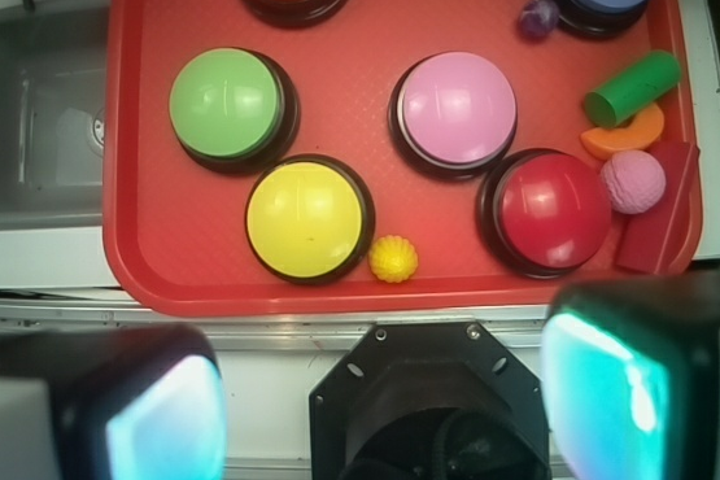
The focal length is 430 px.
What gripper opening do I need for the green cylinder? Round it.
Approximately 1 inch.
Tell me the distance from the viewpoint to the green cylinder. Round it.
Approximately 11 inches.
Please tell me how long the green cylinder is. Round it.
Approximately 3 inches.
